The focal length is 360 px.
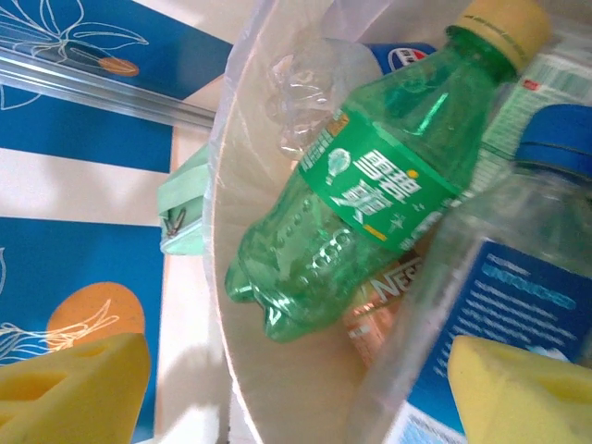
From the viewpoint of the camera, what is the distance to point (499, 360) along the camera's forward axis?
0.076 meters

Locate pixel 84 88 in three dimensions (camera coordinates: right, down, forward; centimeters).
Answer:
(-35.6, -22.7, 61.2)

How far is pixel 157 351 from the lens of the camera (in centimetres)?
71.3

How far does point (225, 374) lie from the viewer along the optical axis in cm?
79.4

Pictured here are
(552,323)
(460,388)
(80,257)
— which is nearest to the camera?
(460,388)

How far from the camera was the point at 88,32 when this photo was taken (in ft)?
1.601

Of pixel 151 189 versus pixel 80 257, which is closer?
pixel 80 257

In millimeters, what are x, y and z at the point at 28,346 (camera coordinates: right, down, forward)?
(-426, 199, 576)

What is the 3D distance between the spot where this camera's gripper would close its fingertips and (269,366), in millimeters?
111

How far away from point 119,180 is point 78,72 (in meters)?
0.190

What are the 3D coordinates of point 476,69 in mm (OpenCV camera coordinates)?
(67, -56, 133)

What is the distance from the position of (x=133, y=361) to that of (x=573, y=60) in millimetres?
179

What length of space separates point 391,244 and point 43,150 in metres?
0.650

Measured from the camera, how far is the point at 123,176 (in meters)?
0.675

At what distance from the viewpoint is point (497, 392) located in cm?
7.3

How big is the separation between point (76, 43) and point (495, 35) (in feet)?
1.903

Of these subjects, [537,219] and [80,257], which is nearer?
[537,219]

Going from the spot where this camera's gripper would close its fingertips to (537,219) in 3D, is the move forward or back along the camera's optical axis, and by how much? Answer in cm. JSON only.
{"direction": "forward", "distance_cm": 2.7}

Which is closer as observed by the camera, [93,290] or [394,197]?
[394,197]

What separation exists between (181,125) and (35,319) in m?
0.433

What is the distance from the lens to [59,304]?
605 mm

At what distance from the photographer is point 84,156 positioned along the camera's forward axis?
2.073ft

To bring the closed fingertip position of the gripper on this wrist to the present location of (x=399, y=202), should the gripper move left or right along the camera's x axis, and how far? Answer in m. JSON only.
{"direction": "right", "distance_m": 0.036}

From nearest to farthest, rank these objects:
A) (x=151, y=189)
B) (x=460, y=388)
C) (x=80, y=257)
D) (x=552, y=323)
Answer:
1. (x=460, y=388)
2. (x=552, y=323)
3. (x=80, y=257)
4. (x=151, y=189)

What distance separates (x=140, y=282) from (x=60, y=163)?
25.1 centimetres

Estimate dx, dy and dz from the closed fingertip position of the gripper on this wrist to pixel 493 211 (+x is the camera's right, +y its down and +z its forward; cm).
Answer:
(6.9, -3.7, 3.4)

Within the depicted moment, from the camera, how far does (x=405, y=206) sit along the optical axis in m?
0.131
